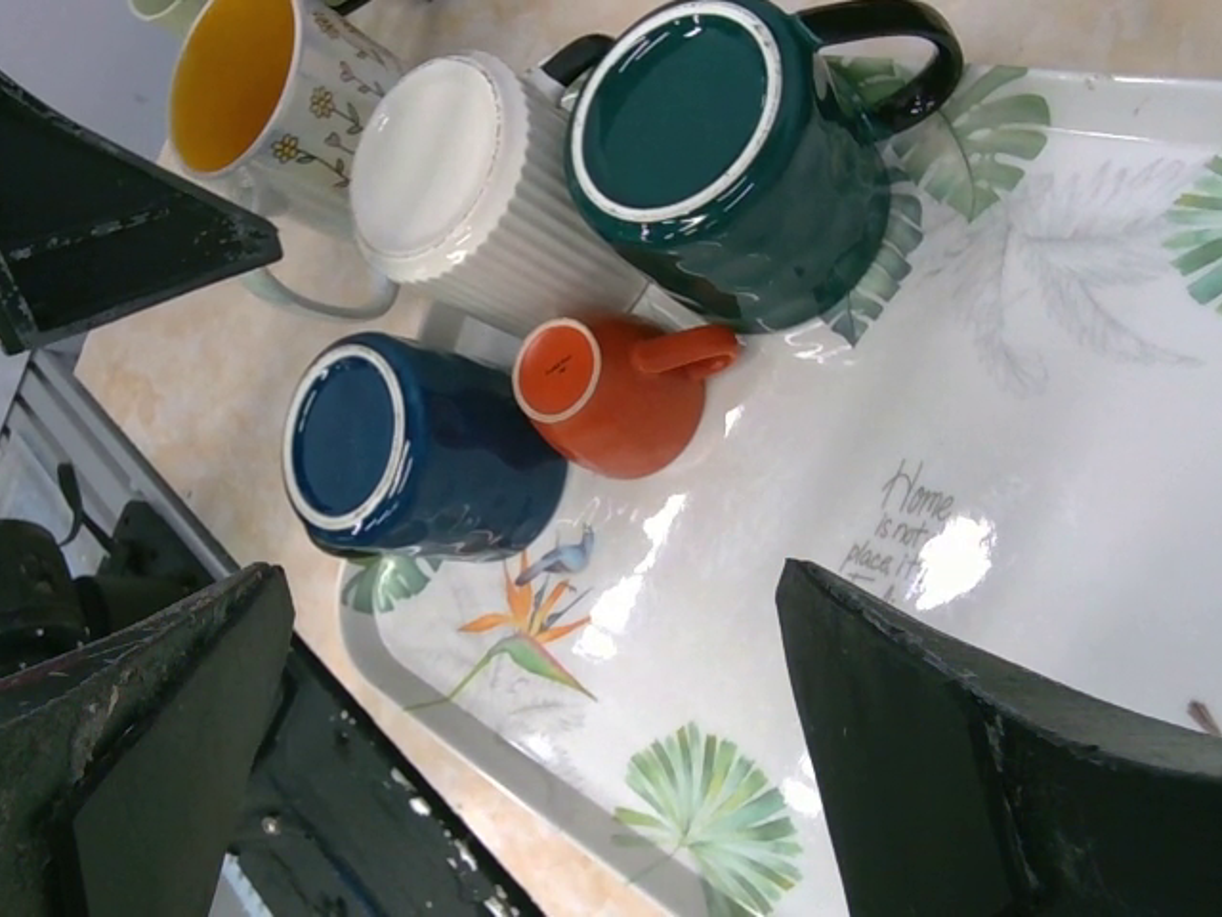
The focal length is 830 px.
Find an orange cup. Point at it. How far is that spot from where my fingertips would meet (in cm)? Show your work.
Where the fingertips would meet: at (532, 578), depth ≈ 14.9 cm
Orange cup: at (611, 373), depth ≈ 28.5 cm
Forward = object depth − fingertip depth = 28.5 − 14.9 = 13.6 cm
Right of the fingertips ≈ 2.4 cm
Down from the fingertips ≈ -5.2 cm
Total distance = √(forward² + right² + down²) = √(13.6² + 2.4² + (-5.2)²) = 14.8 cm
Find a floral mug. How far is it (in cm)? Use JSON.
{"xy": [298, 52], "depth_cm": 30.7}
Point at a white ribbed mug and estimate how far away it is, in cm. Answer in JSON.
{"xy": [472, 230], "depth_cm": 27.2}
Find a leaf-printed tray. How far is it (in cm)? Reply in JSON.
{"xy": [1062, 463], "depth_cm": 25.1}
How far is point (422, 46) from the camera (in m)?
0.44
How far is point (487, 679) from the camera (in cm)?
36.4
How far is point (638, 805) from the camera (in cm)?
31.8
